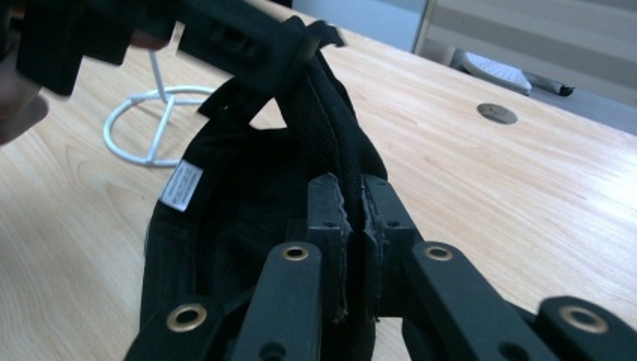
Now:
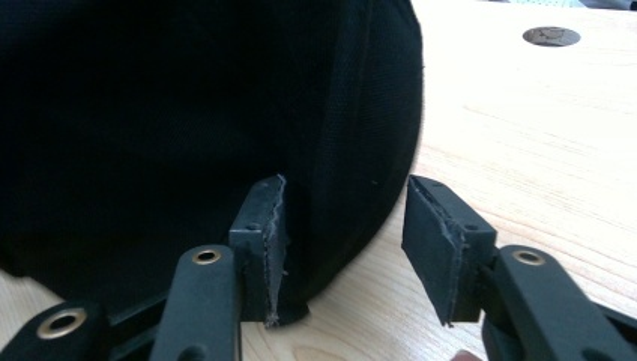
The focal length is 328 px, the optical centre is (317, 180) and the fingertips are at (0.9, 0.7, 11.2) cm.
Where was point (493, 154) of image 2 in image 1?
[442, 202]
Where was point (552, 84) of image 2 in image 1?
[491, 154]
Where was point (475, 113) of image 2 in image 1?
[432, 166]
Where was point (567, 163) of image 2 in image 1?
[493, 219]
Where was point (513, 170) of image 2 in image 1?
[454, 218]
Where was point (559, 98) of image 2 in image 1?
[495, 166]
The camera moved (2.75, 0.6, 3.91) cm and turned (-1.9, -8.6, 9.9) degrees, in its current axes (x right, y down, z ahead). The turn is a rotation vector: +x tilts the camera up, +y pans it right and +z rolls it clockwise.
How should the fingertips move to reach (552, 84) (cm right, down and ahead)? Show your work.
Match in image 1: (491, 154)
Lens distortion: small
Without the rotation = (491, 154) rotated by (1.9, 8.6, -9.9) degrees = (552, 103)
Parallax in y = 103 - 84 = 19 px
Pixels from centre = 103 - 180 = -77 px
Depth = (focal length · move down - pixels from centre · move ahead) / parallax = (328 · 0.6 - (-77) · 3.91) / 19 = (196.8 - (-301.07)) / 19 = 497.87 / 19 = 26.2 cm
Right of the camera = (x - centre x) · depth / focal length = (552 - 317) · 26.2 / 328 = 18.8 cm
Down from the camera = (y - centre y) · depth / focal length = (84 - 180) · 26.2 / 328 = -7.7 cm
From the fingertips = (right, down, depth) - fingertips = (18.8, -7.7, 26.2) - (0.9, 0.7, 11.2) = (17.9, -8.4, 15.0) cm
Between the fingers? no
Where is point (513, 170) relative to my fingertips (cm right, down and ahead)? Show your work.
Match in image 1: (454, 218)
Lens distortion: small
Without the rotation = (454, 218) rotated by (1.9, 8.6, -9.9) degrees = (520, 179)
Parallax in y = 179 - 170 = 9 px, too small to triangulate
Depth by eye ≈ 20.9 cm
Right of the camera = (x - centre x) · depth / focal length = (513 - 317) · 20.9 / 328 = 12.5 cm
Down from the camera = (y - centre y) · depth / focal length = (170 - 180) · 20.9 / 328 = -0.6 cm
From the fingertips = (right, down, depth) - fingertips = (12.5, -0.6, 20.9) - (0.9, 0.7, 11.2) = (11.6, -1.3, 9.7) cm
Between the fingers? no
